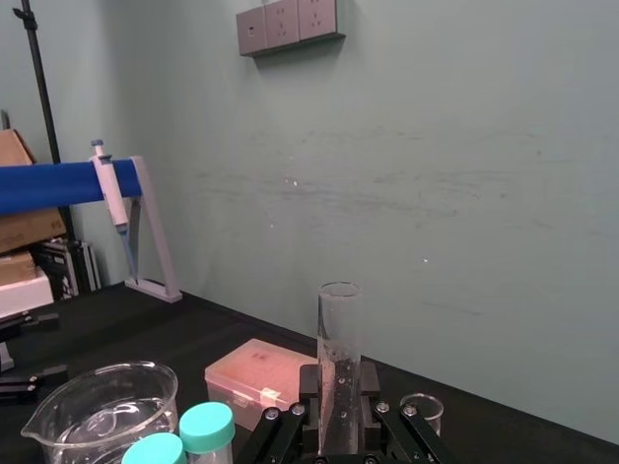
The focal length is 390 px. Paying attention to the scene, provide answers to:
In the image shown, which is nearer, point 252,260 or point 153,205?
point 153,205

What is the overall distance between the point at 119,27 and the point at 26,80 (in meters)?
0.87

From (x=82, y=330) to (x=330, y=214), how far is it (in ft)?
1.72

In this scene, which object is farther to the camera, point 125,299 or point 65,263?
point 65,263

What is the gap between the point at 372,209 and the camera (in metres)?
0.80

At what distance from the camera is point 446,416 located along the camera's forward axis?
1.370 ft

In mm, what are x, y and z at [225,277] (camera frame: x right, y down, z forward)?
(-251, 135, 1157)

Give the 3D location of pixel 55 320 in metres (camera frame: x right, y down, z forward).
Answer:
(-0.272, 0.095, 0.414)

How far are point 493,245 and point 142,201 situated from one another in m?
0.65

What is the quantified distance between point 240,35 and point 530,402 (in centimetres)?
95.2

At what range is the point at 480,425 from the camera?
15.81 inches

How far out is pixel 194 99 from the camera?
106.6cm

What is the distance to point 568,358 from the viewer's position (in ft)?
2.08

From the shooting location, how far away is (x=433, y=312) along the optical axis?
2.525 ft

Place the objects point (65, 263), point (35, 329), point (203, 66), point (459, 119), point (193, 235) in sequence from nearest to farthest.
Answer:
point (35, 329)
point (459, 119)
point (203, 66)
point (193, 235)
point (65, 263)

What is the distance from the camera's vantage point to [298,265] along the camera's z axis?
968mm

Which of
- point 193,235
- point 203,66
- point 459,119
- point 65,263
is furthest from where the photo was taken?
point 65,263

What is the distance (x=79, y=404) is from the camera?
29.6 cm

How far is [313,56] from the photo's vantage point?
81.2cm

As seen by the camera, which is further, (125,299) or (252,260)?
(252,260)

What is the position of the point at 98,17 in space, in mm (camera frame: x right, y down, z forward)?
(-686, -698, 1269)

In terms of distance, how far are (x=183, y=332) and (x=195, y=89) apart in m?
0.70

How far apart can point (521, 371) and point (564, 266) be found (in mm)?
213
